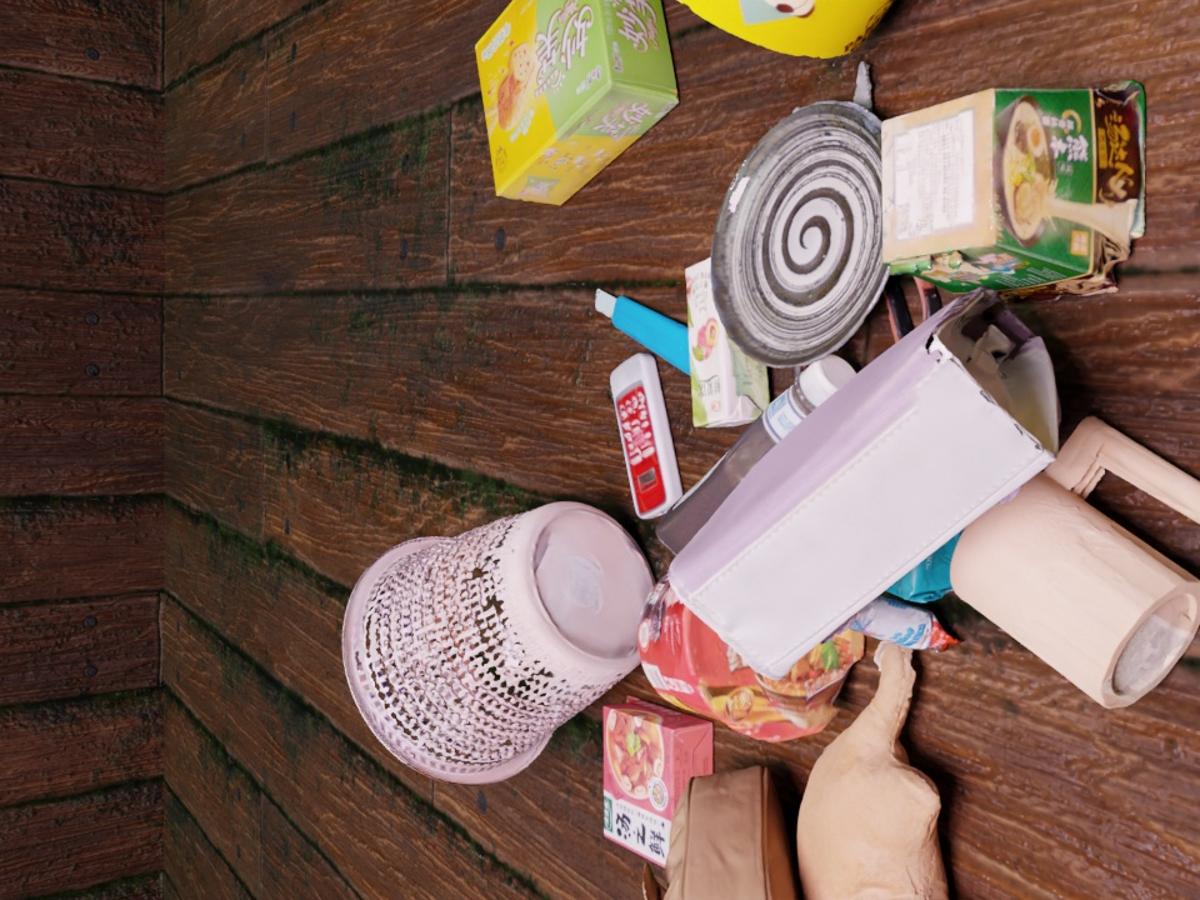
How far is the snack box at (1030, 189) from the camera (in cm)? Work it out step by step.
Edges: (882, 189), (1144, 189)
Actual span across the line of sight ≈ 14.1 cm
Span in pixels = 1144 − 882 = 262 px
Focal length ≈ 1150 px
Distance = focal length × actual span / span in pixels = 1150 × 14.1 / 262 = 61.9 cm
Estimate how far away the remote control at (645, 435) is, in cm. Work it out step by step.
Edges: (630, 356), (662, 515)
Actual span across the line of sight ≈ 13.6 cm
Span in pixels = √((662 − 630)² + (515 − 356)²) = 162 px
Distance = focal length × actual span / span in pixels = 1150 × 13.6 / 162 = 96.5 cm
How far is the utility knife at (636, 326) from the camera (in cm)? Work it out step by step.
Edges: (596, 291), (689, 353)
Actual span across the line of sight ≈ 9.3 cm
Span in pixels = √((689 − 596)² + (353 − 291)²) = 112 px
Distance = focal length × actual span / span in pixels = 1150 × 9.3 / 112 = 95.5 cm
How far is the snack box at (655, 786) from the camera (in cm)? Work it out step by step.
Edges: (656, 704), (656, 865)
Actual span across the line of sight ≈ 13.3 cm
Span in pixels = 865 − 704 = 161 px
Distance = focal length × actual span / span in pixels = 1150 × 13.3 / 161 = 95.0 cm
